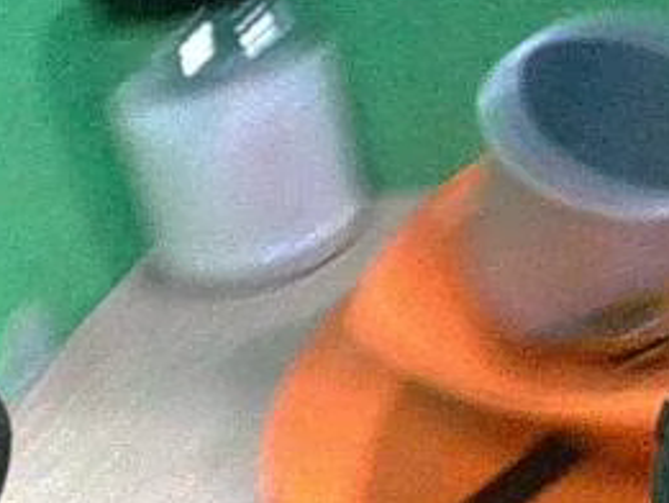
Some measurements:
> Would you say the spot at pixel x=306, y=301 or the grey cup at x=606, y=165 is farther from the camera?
The spot at pixel x=306, y=301.
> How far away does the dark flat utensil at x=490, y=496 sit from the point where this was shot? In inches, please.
12.6 in.
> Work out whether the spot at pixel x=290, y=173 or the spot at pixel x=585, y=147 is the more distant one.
The spot at pixel x=290, y=173.
